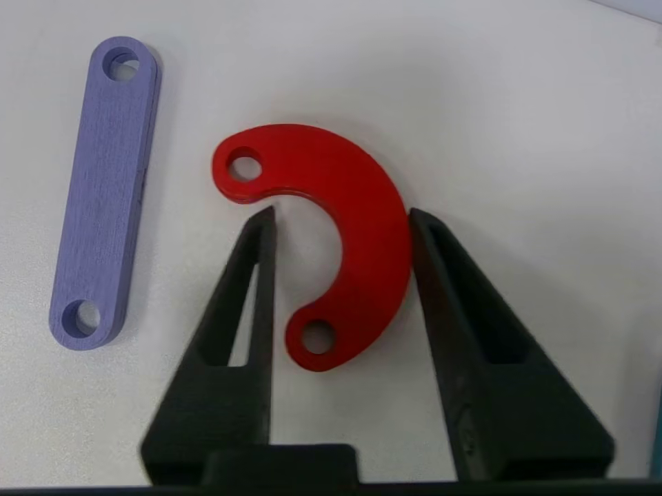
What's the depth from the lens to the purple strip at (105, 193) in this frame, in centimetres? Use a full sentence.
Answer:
Along the camera's viewing axis, the purple strip at (105, 193) is 11.8 centimetres out.
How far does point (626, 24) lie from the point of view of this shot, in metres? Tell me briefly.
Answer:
Point (626, 24) appears at a camera distance of 0.138 metres.
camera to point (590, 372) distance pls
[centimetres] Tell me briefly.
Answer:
Point (590, 372) has a depth from the camera of 12.7 centimetres.
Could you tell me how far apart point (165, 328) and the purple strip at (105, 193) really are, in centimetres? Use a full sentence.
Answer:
Going straight from point (165, 328) to the purple strip at (105, 193) covers 4.1 centimetres.
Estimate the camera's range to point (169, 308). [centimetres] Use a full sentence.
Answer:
In this image, the depth of point (169, 308) is roughly 12.4 centimetres.
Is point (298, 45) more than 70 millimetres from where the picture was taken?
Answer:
yep
